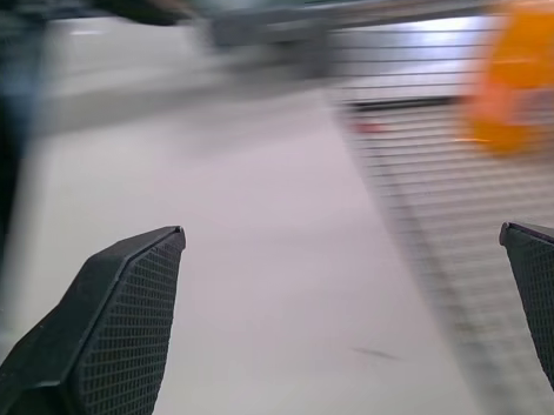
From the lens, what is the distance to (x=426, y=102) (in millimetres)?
422

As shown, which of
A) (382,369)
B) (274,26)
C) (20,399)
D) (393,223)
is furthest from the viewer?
(274,26)

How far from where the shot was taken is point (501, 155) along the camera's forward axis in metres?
0.354

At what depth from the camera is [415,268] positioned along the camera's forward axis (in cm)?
26.6

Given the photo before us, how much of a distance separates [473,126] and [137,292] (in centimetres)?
35.0

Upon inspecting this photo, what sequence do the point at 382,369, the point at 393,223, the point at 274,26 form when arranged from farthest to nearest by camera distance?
the point at 274,26 > the point at 393,223 > the point at 382,369

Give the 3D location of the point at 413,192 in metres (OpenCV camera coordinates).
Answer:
(0.096, -0.011, 0.322)

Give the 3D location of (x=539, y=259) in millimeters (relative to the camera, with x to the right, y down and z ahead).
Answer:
(50, 10, 85)

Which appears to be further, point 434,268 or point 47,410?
point 434,268

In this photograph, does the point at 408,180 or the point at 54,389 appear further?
the point at 408,180

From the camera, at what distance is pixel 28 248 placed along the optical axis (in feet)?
0.943

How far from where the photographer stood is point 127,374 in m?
0.070

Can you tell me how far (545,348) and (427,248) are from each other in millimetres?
200

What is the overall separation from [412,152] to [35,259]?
0.895 feet

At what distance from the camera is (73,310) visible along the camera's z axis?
6.7 centimetres

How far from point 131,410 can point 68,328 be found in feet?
0.057

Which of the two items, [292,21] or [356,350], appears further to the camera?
[292,21]

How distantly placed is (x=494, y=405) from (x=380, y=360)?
5.4 centimetres

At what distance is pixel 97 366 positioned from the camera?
0.062 metres

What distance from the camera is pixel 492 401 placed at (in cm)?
20.2

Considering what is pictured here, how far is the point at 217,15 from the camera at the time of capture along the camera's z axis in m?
0.393

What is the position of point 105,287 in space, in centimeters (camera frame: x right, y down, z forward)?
(-2.5, 1.2, 7.0)

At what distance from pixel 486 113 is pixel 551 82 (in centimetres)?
5.0
